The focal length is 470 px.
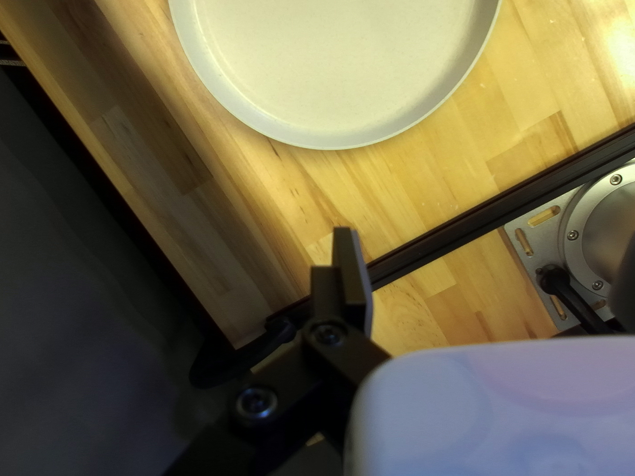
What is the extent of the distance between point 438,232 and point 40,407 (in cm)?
35.7

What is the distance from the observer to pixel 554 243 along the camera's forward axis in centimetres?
43.0

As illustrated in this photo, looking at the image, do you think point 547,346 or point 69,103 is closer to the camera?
point 547,346

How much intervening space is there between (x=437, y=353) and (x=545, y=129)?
15.01 inches

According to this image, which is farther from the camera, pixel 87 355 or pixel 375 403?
pixel 87 355

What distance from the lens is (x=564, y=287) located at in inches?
16.93

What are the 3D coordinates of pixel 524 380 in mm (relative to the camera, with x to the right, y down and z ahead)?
(32, 22, 74)

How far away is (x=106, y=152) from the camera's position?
1.359 ft

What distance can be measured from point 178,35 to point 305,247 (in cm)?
20.7

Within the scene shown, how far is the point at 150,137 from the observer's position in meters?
0.410

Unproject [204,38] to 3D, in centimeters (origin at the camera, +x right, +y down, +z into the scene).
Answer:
(-9.1, -16.1, 37.9)

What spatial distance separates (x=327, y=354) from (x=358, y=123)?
12.84 inches

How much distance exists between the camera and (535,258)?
0.435 metres

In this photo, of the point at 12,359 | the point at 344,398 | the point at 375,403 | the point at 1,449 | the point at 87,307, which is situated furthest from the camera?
the point at 87,307

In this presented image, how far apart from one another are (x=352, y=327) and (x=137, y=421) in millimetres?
381

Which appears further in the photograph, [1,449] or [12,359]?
[12,359]

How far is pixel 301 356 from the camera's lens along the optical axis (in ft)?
0.339

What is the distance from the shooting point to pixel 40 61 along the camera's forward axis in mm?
392

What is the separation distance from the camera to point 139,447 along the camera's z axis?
1.314ft

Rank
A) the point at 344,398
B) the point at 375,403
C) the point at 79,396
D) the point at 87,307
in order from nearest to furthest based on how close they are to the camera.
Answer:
the point at 375,403 < the point at 344,398 < the point at 79,396 < the point at 87,307

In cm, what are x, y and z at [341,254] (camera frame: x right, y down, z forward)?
(0.6, 0.4, 12.7)

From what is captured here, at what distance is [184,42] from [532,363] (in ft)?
1.204

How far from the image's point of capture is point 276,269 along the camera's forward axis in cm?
44.7
